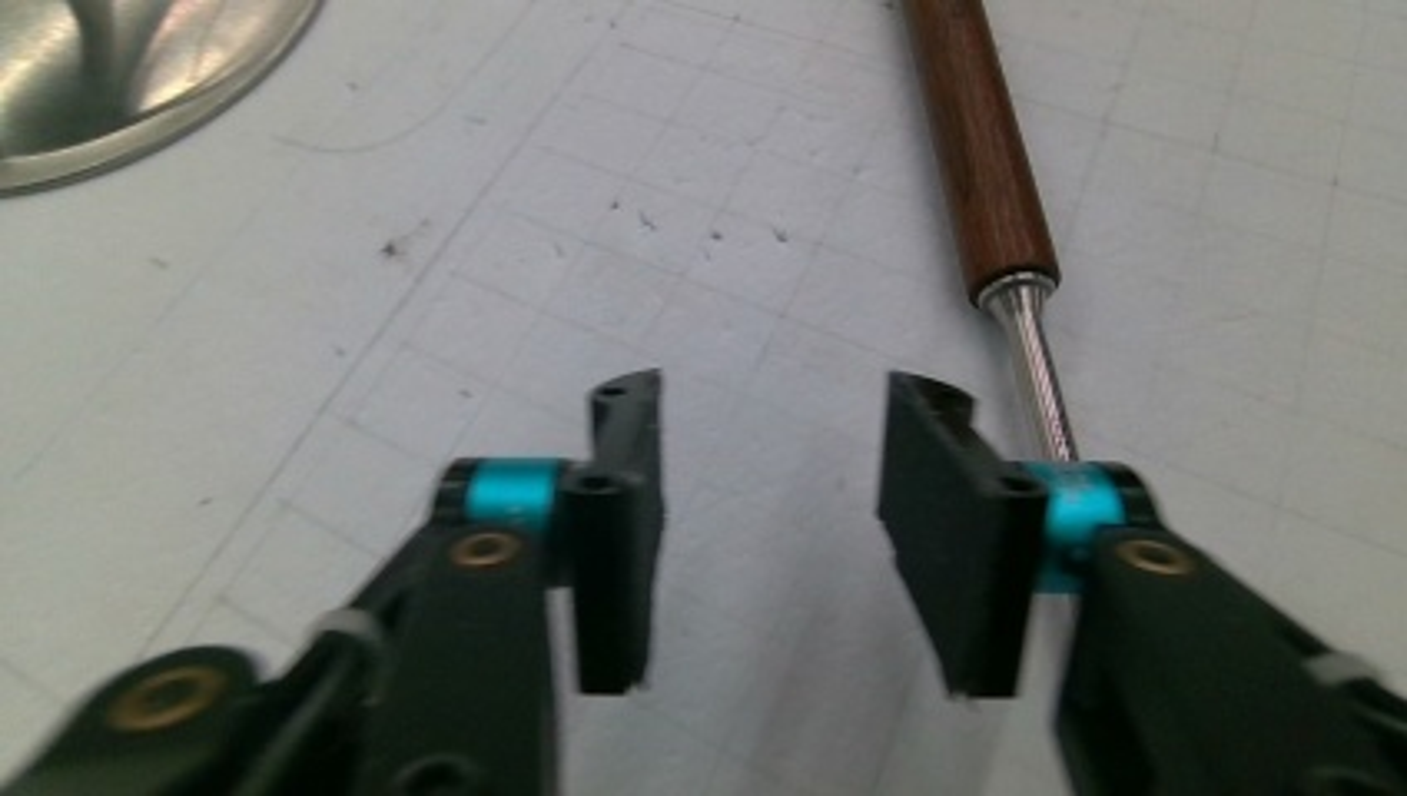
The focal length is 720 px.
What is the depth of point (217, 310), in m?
0.163
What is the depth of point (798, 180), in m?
0.166
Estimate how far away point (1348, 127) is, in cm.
16.1
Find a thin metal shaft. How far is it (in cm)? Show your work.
Location: (1013, 300)
Endpoints: (1014, 275), (1038, 446)
Size in the image = sqrt((1038 - 1014)^2 + (446 - 275)^2) = 173 px
Actual size ≈ 3.2 cm
Distance = focal length * actual size / size in the image = 720 * 3.2 / 173 = 13.3 cm
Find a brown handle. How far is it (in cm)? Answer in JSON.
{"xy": [993, 200], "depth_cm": 14.0}
